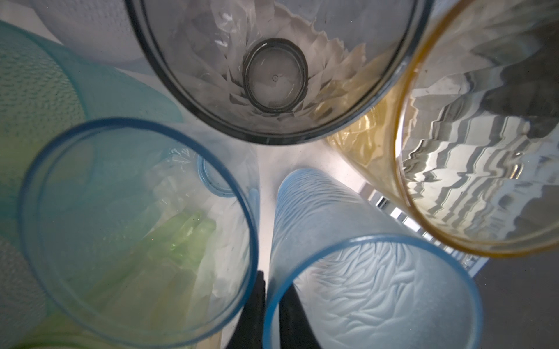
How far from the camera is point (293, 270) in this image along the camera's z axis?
69 mm

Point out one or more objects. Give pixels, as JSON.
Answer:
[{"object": "frosted blue glass", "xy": [362, 272]}]

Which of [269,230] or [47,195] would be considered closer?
[47,195]

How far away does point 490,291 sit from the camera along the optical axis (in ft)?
0.78

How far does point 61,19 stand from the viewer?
8.8cm

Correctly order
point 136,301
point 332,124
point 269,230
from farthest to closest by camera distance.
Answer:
1. point 269,230
2. point 136,301
3. point 332,124

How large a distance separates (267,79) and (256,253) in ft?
0.51

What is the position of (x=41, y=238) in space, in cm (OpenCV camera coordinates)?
(-8.2, 2.2, 6.9)

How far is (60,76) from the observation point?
3.13 inches

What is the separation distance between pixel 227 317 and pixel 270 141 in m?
0.06

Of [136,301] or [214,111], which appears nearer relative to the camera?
[214,111]

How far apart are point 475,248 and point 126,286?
0.444 feet

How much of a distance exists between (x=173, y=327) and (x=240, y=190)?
6.3 centimetres

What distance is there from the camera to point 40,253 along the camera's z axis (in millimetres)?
70

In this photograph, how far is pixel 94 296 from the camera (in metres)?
0.08

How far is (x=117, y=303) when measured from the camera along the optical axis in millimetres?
80

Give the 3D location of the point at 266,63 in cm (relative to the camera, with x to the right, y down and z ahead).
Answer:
(-0.6, -9.3, 18.0)

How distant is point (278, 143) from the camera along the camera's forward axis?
0.06m
